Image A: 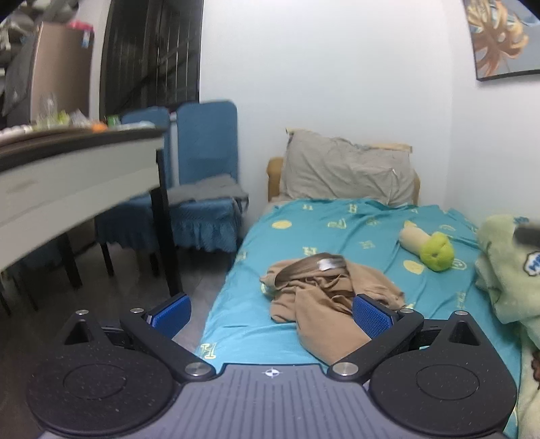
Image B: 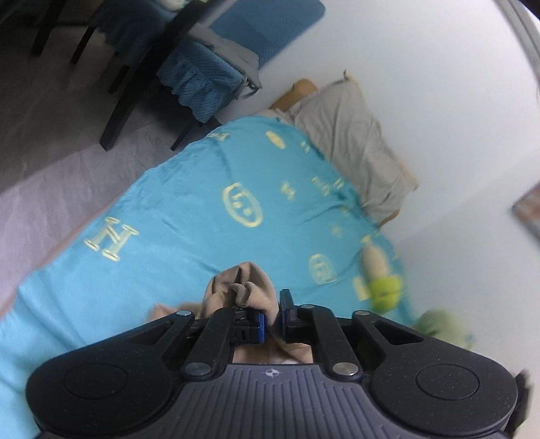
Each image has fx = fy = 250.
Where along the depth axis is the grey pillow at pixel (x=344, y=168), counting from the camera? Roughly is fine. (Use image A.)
1.14 m
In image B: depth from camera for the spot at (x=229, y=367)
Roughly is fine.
0.06 m
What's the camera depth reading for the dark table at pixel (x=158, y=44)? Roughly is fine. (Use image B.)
0.48 m
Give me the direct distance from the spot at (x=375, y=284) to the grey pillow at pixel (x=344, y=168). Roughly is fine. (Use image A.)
0.83 m
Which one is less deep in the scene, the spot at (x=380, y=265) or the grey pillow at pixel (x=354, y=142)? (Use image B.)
The spot at (x=380, y=265)
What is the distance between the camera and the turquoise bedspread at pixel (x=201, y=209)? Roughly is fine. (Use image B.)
0.32 m
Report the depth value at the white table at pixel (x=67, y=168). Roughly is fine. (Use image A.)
0.38 m
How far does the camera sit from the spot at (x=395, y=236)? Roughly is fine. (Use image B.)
1.42 m
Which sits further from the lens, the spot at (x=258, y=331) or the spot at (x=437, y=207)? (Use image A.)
The spot at (x=437, y=207)
